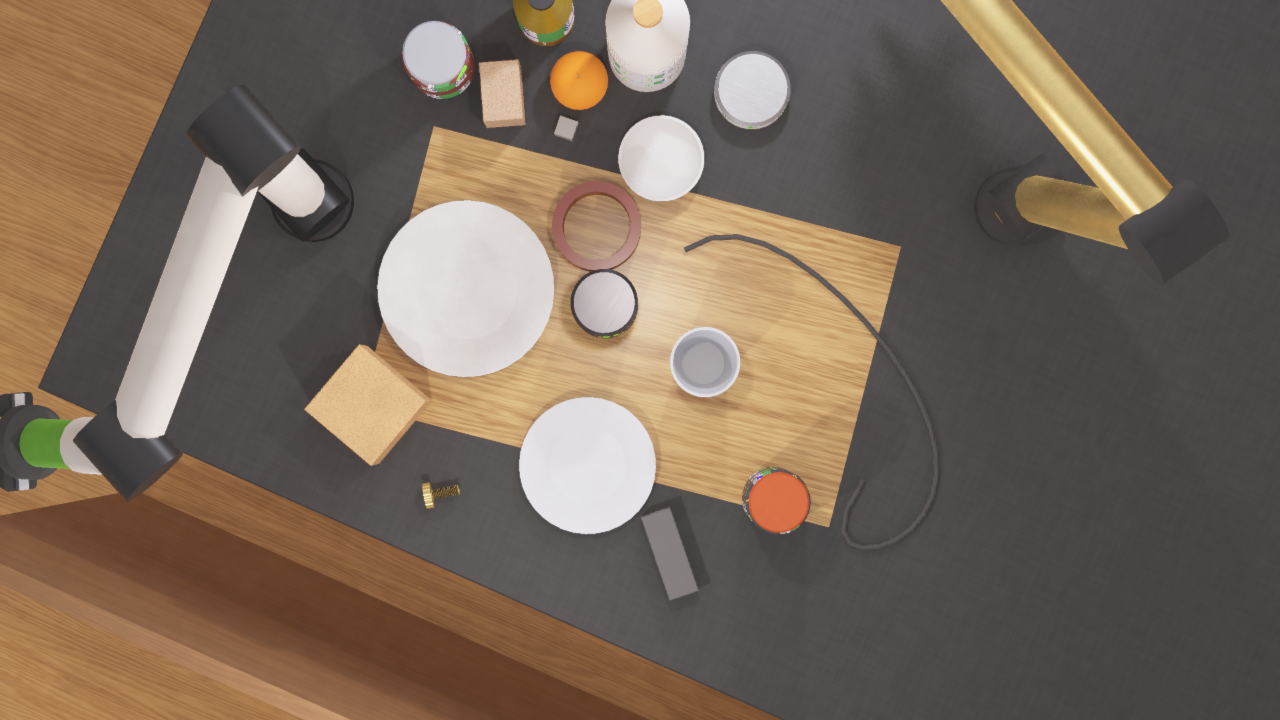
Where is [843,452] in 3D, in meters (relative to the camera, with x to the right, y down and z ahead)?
(0.230, 0.105, 2.810)

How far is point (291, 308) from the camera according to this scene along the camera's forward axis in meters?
2.812

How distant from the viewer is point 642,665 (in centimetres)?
373.2

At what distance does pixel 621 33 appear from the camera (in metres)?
2.559

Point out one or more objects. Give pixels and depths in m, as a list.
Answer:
- plate [587,465]: 2.805 m
- bottle [647,41]: 2.547 m

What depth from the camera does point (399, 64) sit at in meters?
2.816

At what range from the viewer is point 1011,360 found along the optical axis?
281.2 centimetres

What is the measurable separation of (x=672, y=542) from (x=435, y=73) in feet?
1.912

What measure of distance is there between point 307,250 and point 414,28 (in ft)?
0.965

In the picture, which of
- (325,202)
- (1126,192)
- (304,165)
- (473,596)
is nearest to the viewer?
(1126,192)

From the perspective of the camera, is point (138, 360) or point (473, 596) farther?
point (473, 596)

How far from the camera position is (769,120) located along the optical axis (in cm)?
278.2

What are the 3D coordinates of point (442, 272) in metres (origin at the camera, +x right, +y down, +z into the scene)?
(-0.223, -0.099, 2.808)

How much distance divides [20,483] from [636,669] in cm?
147.4

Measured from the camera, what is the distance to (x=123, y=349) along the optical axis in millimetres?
2811

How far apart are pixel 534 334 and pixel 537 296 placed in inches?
1.71

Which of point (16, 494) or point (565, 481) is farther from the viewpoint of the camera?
point (16, 494)

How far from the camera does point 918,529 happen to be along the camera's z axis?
9.215 ft
